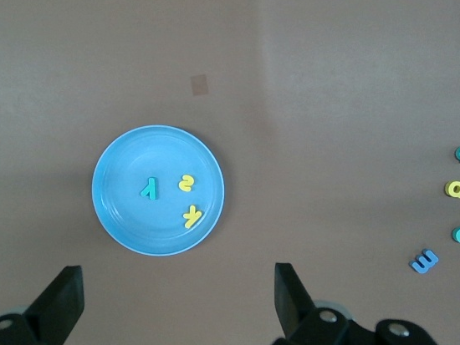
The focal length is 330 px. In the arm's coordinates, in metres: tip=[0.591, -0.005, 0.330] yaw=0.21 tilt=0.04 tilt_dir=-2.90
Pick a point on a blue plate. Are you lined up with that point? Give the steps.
Blue plate: at (141, 200)
Going straight down, the gripper lands at: (204, 169)
Gap right in the image ≈ -0.098 m
Gap up in the image ≈ -0.049 m
Image right, in the arm's axes = (cos(yaw), sin(yaw)) = (cos(0.21), sin(0.21)) = (0.978, 0.208)
Image up, in the arm's axes = (-sin(yaw), cos(yaw)) = (-0.208, 0.978)
Move = gap right · image right + gap up · image up = -0.098 · (0.978, 0.208) + (-0.049) · (-0.208, 0.978) = (-0.086, -0.068) m
New position = tip + move = (0.591, -0.005) + (-0.086, -0.068) = (0.505, -0.073) m
Distance to move = √((-0.086)² + (-0.068)²) = 0.110 m
Lined up (within 0.02 m)? 0.110 ≥ 0.02, so no
